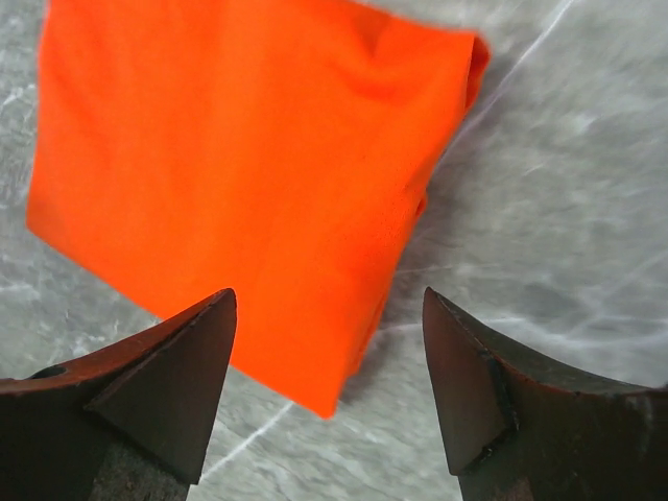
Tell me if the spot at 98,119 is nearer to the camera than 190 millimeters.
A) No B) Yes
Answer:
A
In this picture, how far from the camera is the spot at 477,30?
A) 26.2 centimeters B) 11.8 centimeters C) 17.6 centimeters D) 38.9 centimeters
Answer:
C
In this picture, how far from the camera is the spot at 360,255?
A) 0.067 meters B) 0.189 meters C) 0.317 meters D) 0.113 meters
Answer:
B
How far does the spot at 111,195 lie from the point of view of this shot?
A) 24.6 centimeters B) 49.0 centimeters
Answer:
A
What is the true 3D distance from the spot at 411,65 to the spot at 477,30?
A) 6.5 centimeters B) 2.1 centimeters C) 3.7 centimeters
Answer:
C
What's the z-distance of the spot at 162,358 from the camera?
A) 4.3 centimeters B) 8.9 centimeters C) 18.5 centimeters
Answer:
B
